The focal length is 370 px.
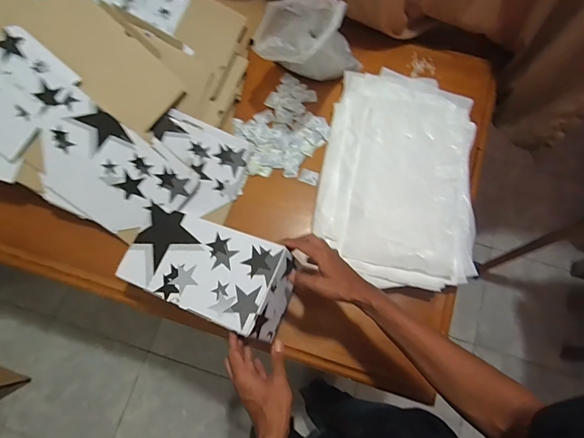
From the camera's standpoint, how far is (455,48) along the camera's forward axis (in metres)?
0.829

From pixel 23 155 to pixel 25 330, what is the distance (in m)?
1.067

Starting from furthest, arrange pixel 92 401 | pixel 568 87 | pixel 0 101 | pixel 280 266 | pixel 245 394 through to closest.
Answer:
pixel 92 401
pixel 568 87
pixel 0 101
pixel 280 266
pixel 245 394

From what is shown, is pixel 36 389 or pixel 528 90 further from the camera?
pixel 36 389

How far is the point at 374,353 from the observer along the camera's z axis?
69.0 cm

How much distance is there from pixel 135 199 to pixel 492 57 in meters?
0.829

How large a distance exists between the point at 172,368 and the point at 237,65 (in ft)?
3.568

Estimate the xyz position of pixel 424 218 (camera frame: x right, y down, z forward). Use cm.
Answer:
(26.6, -0.1, 73.3)

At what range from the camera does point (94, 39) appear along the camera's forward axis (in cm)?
69.3

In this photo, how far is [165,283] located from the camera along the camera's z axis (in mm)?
605

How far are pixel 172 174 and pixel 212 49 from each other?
0.986 feet

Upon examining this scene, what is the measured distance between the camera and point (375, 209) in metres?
0.739

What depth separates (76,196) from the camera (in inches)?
28.04

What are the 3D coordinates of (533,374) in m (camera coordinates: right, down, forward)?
(0.860, 0.555, 1.289)

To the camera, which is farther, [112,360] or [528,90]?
[112,360]

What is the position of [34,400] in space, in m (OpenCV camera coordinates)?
(-0.941, 0.661, 1.345)

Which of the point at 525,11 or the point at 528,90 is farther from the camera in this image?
the point at 528,90

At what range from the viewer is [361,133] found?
30.79 inches

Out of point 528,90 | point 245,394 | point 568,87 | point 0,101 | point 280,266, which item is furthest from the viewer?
point 528,90

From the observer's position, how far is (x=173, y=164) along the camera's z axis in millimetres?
714

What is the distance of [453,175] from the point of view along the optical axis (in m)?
0.756

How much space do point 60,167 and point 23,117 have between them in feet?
0.330

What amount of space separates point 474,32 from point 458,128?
222mm
